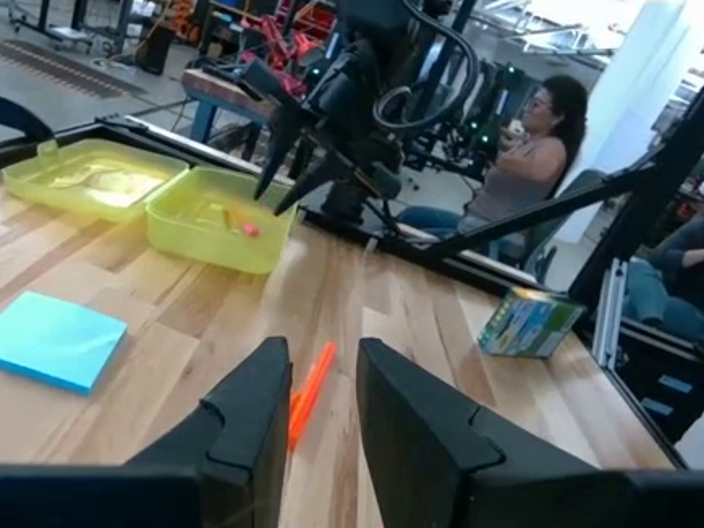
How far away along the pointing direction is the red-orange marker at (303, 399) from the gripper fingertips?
0.229 meters
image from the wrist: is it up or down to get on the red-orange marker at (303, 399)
down
